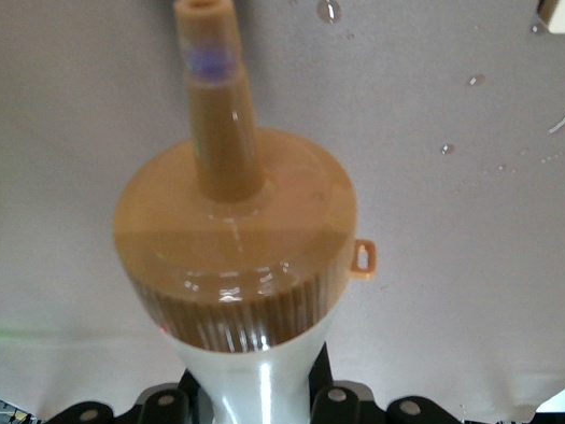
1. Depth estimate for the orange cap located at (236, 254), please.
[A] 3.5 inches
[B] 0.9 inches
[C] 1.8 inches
A
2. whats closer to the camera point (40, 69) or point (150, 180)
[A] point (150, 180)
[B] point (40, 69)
A
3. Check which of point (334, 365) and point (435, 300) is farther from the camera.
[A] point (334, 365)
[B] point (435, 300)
A
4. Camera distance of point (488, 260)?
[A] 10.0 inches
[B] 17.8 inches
B
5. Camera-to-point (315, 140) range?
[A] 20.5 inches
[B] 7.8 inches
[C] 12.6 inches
C
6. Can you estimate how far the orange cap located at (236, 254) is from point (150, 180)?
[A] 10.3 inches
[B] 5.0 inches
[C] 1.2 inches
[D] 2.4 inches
C
